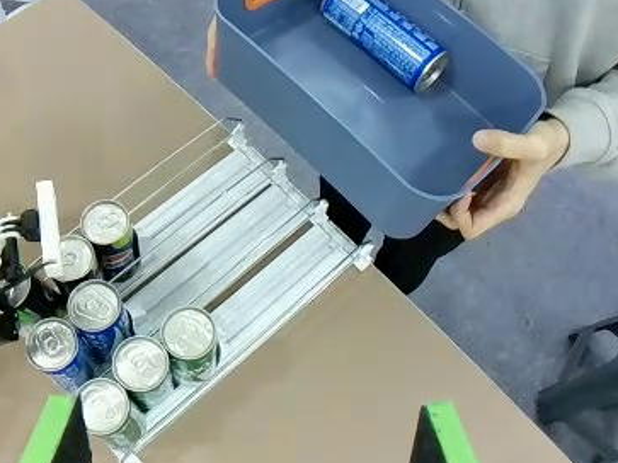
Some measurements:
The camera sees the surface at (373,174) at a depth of 505 mm.
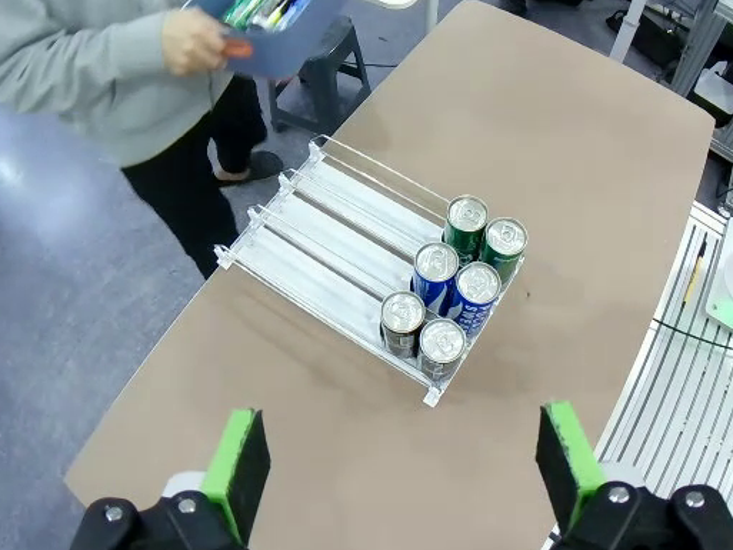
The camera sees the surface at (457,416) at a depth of 653 mm.
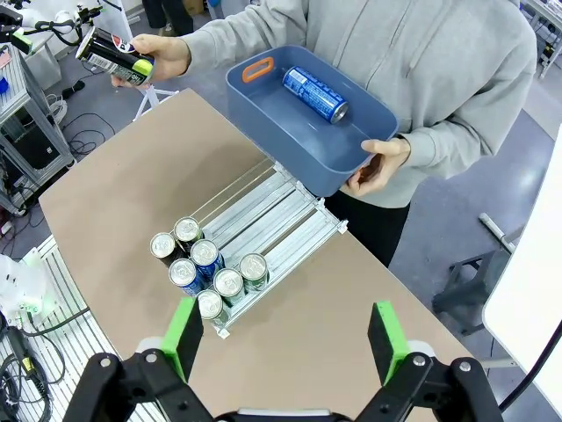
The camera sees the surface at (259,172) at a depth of 804 mm.
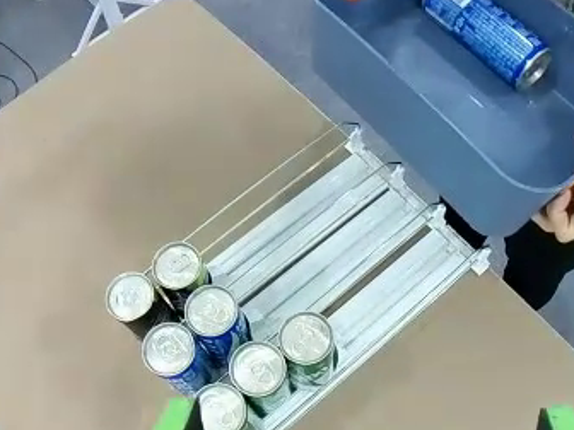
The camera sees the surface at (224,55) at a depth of 905 mm.
